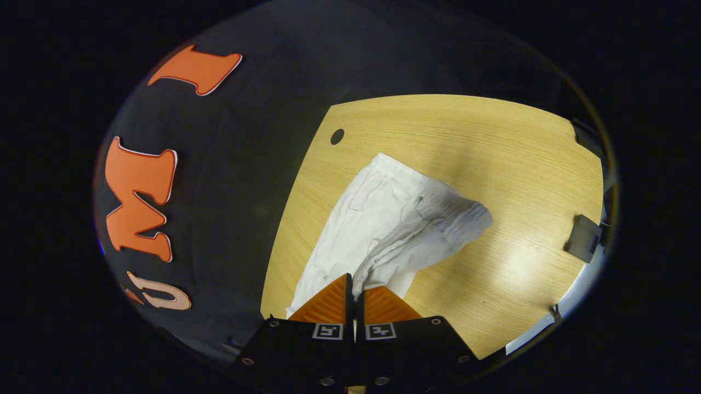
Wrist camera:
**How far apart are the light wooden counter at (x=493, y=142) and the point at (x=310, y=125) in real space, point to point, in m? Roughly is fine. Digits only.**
0.53

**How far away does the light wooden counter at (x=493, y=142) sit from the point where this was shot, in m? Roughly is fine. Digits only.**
0.19

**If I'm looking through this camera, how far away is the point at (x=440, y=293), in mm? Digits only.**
192

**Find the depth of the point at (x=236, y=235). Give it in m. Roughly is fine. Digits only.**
0.47

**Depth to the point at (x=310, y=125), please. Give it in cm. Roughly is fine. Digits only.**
54

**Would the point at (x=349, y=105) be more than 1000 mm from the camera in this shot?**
nope

